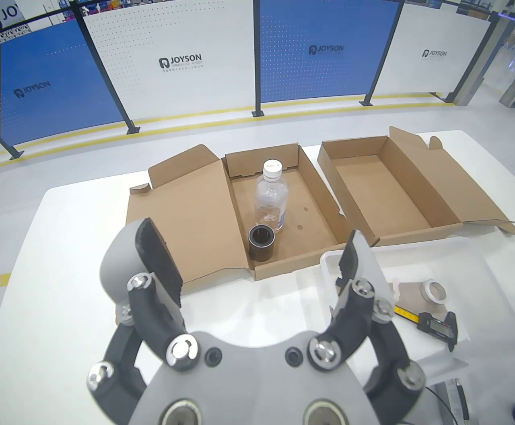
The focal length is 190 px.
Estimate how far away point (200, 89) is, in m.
2.051
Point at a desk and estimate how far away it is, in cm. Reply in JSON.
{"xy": [60, 262], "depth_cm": 41.6}
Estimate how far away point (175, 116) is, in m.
2.257
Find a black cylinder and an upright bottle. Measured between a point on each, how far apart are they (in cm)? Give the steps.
Black cylinder: pixel (260, 243), depth ~ 39.3 cm
Upright bottle: pixel (271, 198), depth ~ 34.2 cm
Gap in the image plane ~ 8.7 cm
Depth gap = 39.3 - 34.2 = 5.1 cm
Straight-line distance = sqrt(gap in the image plane**2 + depth gap**2) = sqrt(8.7**2 + 5.1**2) = 10.1 cm
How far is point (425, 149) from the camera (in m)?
0.601
